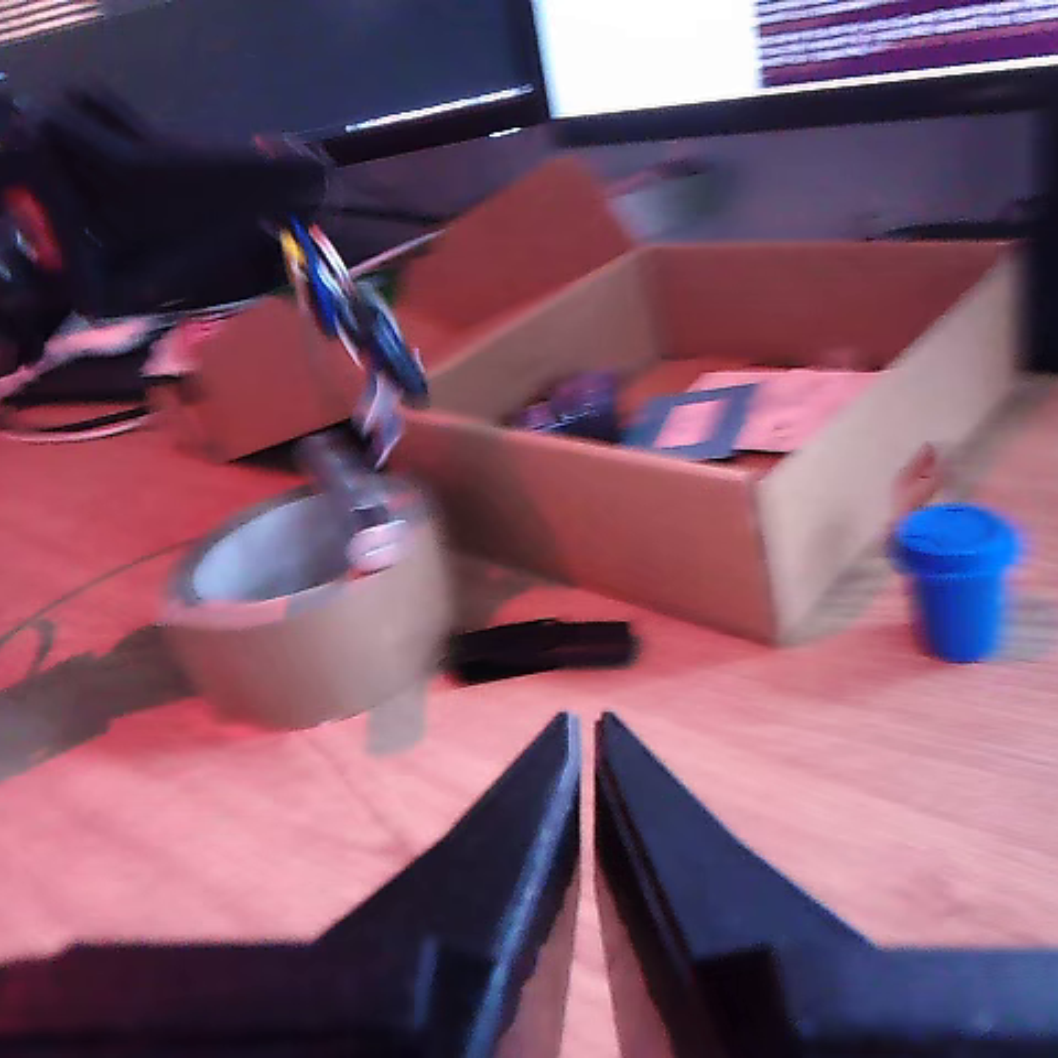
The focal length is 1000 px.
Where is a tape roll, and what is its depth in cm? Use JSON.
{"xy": [294, 638], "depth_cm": 35.1}
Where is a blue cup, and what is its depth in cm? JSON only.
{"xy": [959, 549], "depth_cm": 29.8}
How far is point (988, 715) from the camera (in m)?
0.299
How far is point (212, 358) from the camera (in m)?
0.539
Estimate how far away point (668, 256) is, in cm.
54.0
